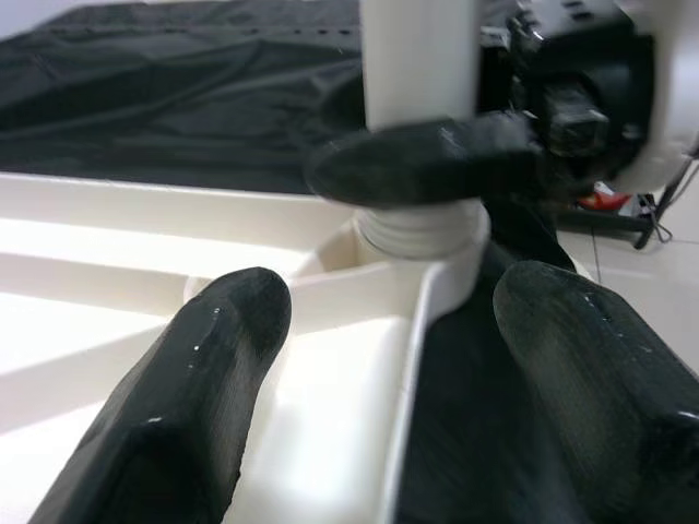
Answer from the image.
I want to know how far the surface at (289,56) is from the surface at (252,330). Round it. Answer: It's about 32 cm.
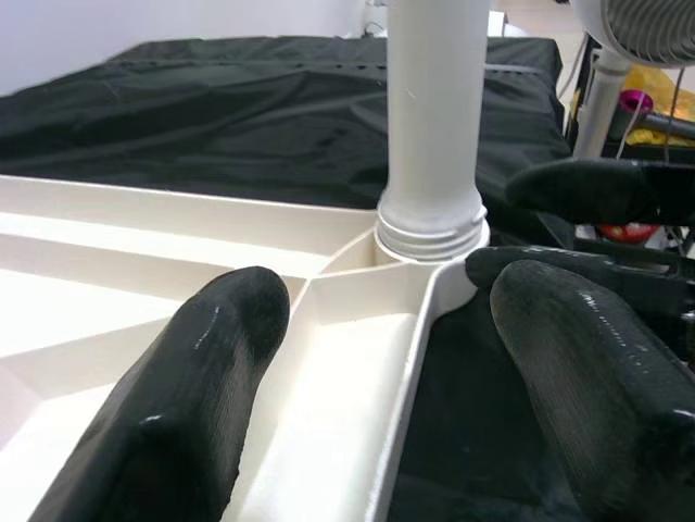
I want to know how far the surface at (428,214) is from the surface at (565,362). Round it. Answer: It's about 13 cm.
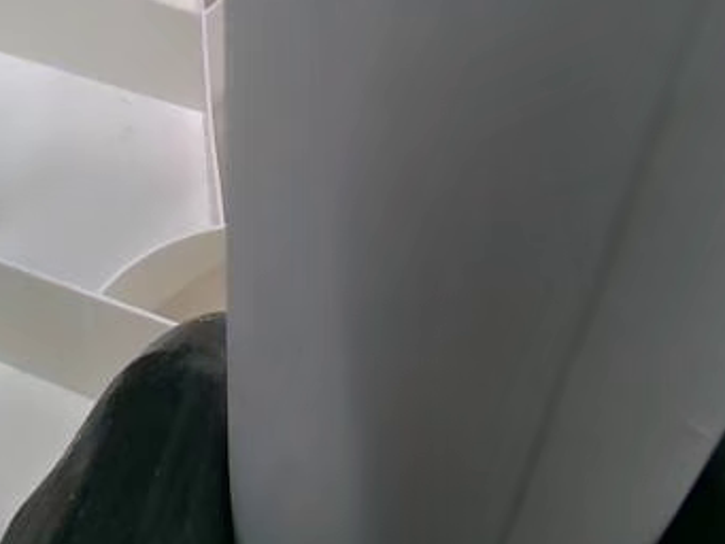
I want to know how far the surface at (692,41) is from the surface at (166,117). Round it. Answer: It's about 22 cm.
